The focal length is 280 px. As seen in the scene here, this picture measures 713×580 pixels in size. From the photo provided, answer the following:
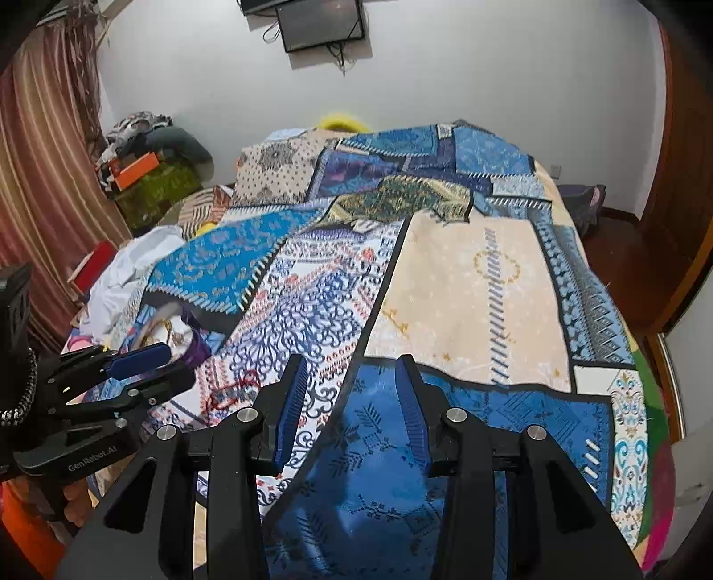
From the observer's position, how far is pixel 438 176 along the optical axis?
52.9 centimetres

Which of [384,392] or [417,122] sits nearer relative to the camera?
[384,392]

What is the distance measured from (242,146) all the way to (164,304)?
1480 millimetres

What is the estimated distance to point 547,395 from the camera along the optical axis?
0.462ft

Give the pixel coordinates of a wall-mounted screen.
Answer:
(321, 17)

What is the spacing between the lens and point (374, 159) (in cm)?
61.7

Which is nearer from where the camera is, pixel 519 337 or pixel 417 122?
pixel 519 337

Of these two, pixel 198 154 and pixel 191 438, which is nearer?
pixel 191 438

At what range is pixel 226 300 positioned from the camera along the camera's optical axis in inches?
12.32

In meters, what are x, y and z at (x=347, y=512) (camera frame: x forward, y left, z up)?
(0.101, 0.000, -0.103)

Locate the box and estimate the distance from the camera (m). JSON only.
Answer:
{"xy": [178, 330], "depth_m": 0.260}

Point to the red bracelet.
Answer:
(235, 388)

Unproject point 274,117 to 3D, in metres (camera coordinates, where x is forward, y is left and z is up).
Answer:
(1.261, 0.403, 0.989)

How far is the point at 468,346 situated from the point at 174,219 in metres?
1.220

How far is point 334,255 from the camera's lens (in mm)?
318

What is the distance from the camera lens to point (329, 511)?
0.102 m

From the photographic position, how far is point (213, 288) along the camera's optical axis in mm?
335

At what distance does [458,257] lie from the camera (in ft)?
0.884

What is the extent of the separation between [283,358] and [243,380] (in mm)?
37

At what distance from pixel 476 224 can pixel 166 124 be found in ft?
5.892
